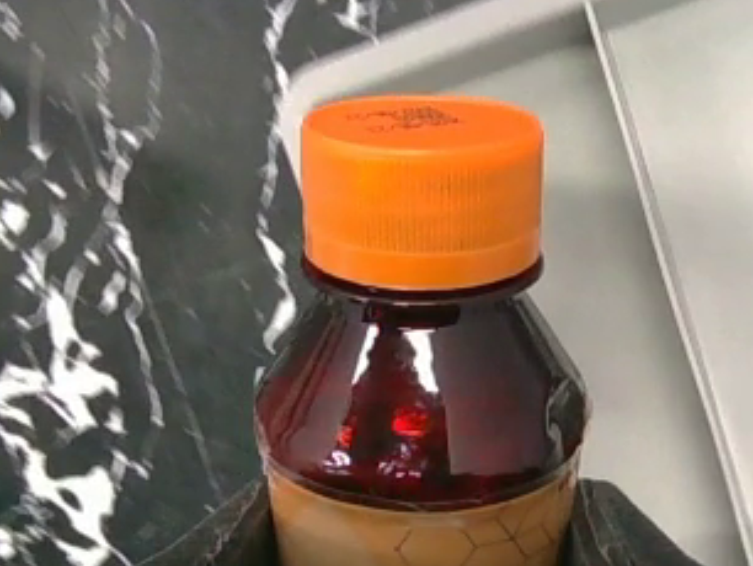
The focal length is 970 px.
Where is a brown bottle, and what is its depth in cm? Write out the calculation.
Location: (422, 407)
Endpoints: (266, 465), (574, 465)
Apparent size = 574 - 266 = 308 px
Physical size ~ 3.8 cm
Distance = focal length * physical size / apparent size = 970 * 3.8 / 308 = 12.0 cm
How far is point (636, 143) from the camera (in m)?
0.229
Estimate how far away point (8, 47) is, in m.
0.259
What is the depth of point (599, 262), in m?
0.239
